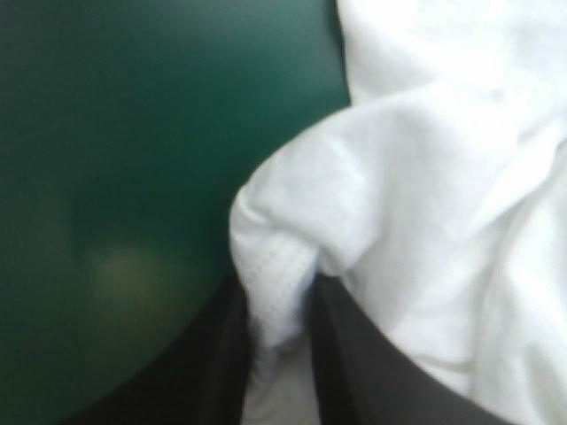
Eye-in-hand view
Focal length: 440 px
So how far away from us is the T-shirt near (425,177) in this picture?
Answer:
Maybe 10.4 centimeters.
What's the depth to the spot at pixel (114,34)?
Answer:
Estimated at 10.1 centimeters.
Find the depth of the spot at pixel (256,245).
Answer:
About 10.9 centimeters.
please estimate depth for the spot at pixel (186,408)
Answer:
Close to 6.2 centimeters.
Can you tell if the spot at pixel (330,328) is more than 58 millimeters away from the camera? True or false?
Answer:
True
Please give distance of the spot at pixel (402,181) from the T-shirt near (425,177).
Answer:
Around 0.5 centimeters.
